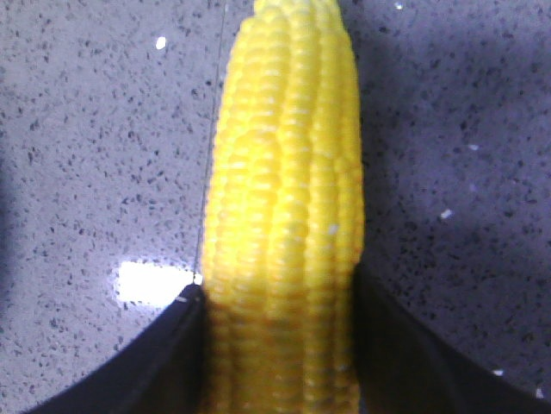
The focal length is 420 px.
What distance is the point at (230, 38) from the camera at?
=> 0.164 m or so.
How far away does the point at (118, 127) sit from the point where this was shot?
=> It's roughly 0.171 m from the lens.
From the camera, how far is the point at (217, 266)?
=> I'd say 0.113 m.
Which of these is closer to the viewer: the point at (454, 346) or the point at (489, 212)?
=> The point at (454, 346) is closer.
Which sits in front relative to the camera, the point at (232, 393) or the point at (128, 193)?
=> Pretty sure it's the point at (232, 393).
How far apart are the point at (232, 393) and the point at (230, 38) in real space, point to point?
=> Best guess: 0.124 m.
